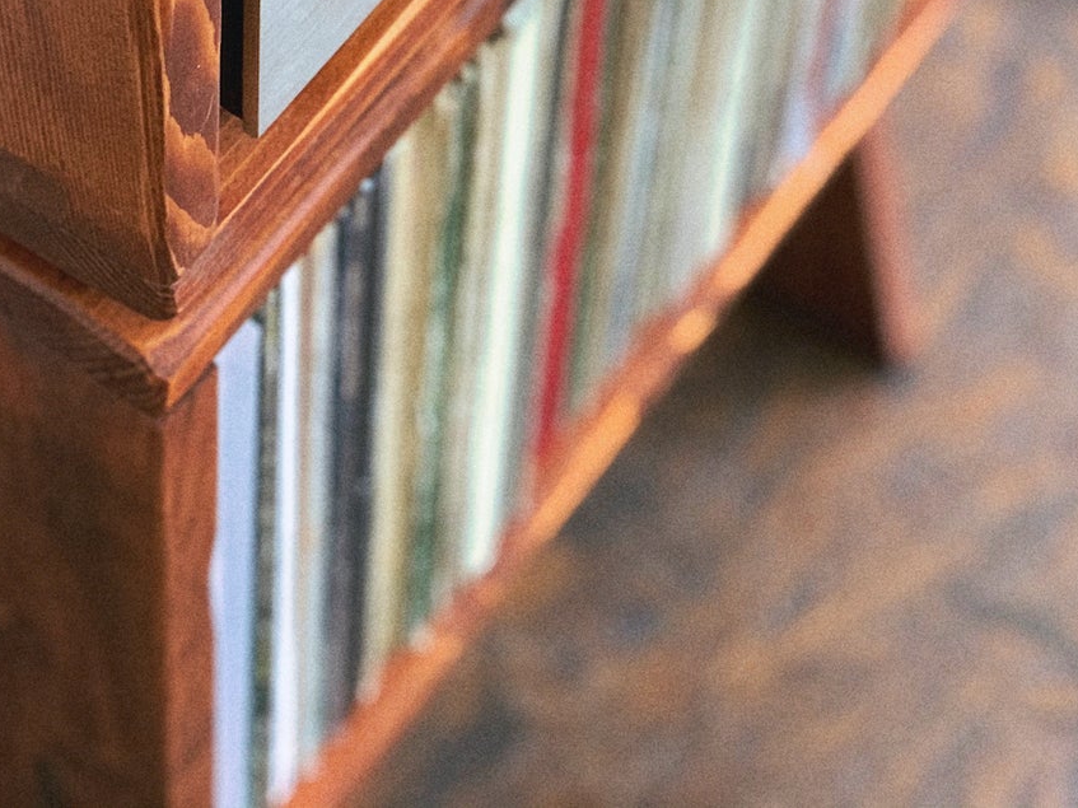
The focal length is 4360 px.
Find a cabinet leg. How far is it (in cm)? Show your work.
Pixel: (850, 261)
Edge pixels: (850, 348), (867, 135)
Apparent size = sqrt((867 - 850)^2 + (348 - 135)^2) = 214 px
Physical size ≈ 10.7 cm
Distance = focal length * physical size / apparent size = 4360 * 10.7 / 214 = 218.0 cm
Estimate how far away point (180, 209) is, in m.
1.269
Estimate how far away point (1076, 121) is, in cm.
235.1
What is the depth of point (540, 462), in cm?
182.7
